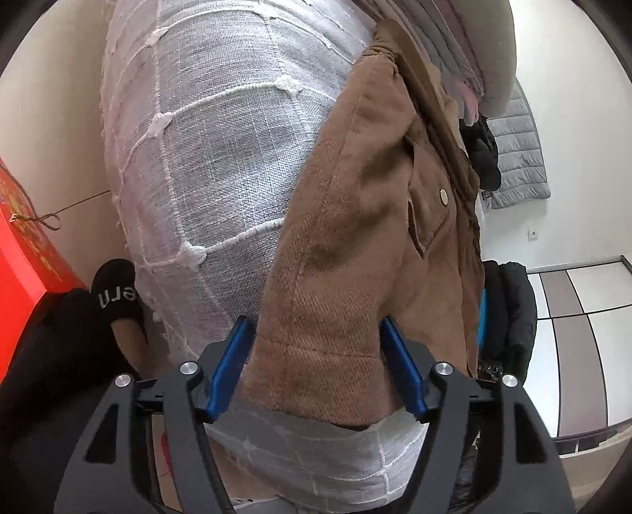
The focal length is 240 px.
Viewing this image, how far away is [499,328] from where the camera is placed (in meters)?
0.561

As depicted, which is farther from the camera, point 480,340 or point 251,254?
point 480,340

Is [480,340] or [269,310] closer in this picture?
[269,310]

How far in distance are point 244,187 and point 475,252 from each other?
603 millimetres

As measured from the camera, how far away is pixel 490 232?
1731 millimetres

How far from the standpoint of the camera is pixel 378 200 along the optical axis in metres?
0.107

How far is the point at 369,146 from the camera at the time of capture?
0.111 metres

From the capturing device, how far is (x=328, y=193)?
0.306ft

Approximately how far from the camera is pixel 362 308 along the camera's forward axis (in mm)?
89

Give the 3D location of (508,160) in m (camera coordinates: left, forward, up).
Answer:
(-1.507, 1.335, 0.761)

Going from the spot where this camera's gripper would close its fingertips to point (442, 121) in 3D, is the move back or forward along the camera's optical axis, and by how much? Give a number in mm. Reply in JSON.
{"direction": "forward", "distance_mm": 211}

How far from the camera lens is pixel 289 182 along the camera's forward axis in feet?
0.328

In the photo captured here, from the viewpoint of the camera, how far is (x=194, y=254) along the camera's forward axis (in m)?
0.095

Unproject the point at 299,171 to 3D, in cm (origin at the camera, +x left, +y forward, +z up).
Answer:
(0.7, 10.2, 3.8)

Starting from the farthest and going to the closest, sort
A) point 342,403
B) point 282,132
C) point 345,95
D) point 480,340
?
point 480,340, point 345,95, point 282,132, point 342,403

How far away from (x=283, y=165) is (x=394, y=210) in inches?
2.24

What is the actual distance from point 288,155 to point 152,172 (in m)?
0.066

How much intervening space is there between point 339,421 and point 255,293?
0.205ft

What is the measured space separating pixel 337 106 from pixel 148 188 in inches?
4.21

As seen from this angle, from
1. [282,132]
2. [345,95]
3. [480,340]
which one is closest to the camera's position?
[282,132]

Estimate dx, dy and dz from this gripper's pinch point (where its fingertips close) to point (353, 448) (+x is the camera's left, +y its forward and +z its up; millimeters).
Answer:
(-29, 6, -104)

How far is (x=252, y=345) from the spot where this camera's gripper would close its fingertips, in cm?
4.7

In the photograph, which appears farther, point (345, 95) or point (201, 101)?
point (345, 95)

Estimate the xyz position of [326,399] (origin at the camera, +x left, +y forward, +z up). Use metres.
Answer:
(-0.004, 0.079, -0.051)

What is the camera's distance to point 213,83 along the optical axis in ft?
0.275

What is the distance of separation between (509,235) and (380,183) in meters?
2.254

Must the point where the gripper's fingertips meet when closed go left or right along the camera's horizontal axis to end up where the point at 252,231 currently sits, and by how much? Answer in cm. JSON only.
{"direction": "left", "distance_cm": 2.4}
